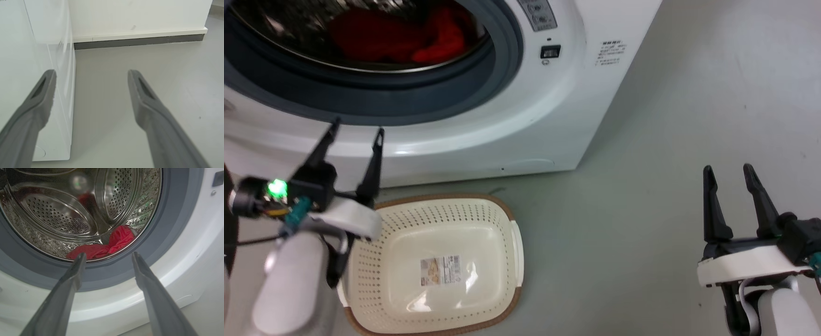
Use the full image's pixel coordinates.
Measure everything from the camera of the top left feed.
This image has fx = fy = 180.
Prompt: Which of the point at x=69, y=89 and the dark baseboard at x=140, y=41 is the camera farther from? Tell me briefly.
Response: The dark baseboard at x=140, y=41 is more distant.

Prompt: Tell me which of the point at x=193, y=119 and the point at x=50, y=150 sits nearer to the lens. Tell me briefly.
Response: The point at x=50, y=150 sits closer.

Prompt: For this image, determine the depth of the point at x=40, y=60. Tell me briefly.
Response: It's roughly 274 millimetres from the lens.

